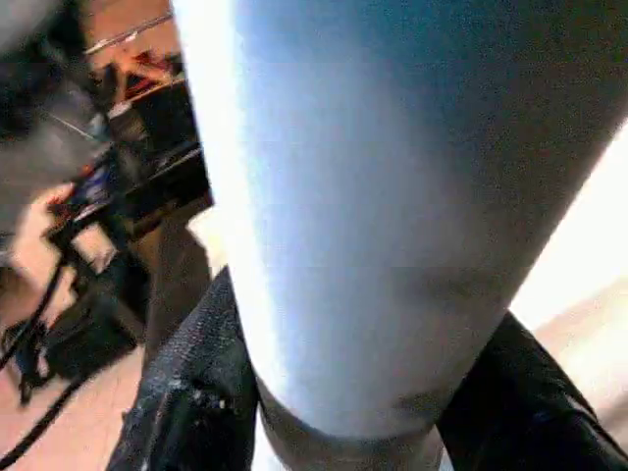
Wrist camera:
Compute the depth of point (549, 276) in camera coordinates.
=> around 26.3 cm
